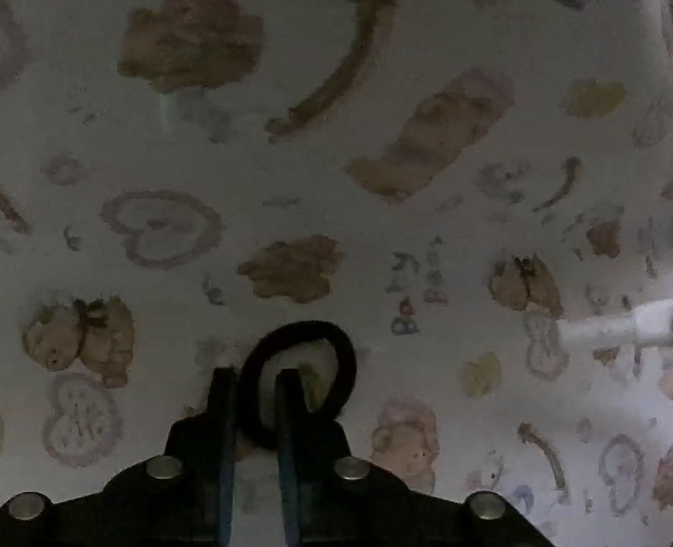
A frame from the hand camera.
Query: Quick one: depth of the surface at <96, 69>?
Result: Its depth is about 2.4in.
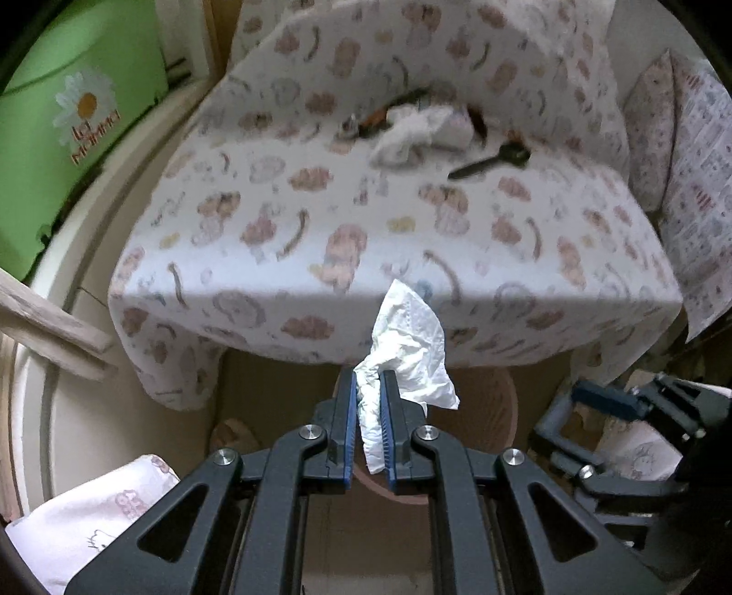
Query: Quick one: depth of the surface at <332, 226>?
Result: Its depth is about 6.8in.
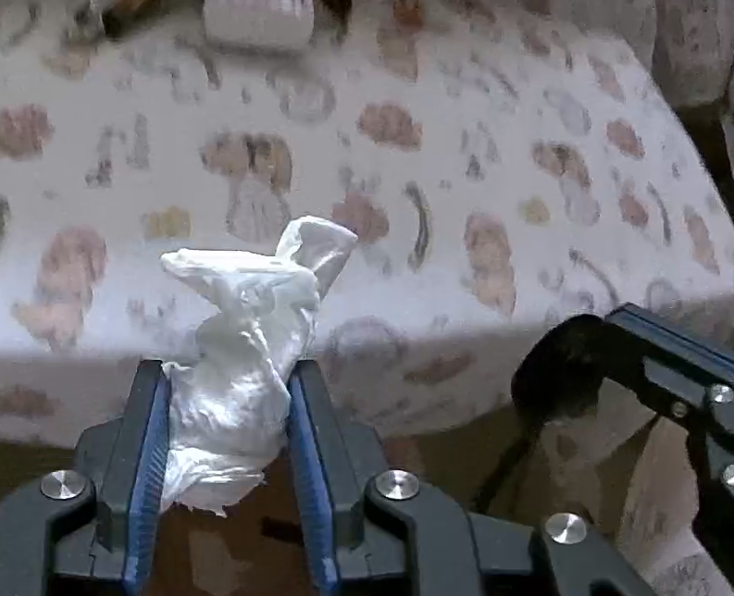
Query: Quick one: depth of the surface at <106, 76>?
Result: Its depth is about 8.7in.
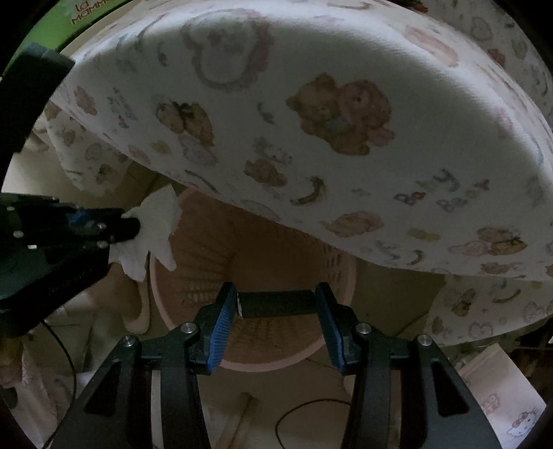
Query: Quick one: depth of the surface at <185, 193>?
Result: Its depth is about 9.8in.
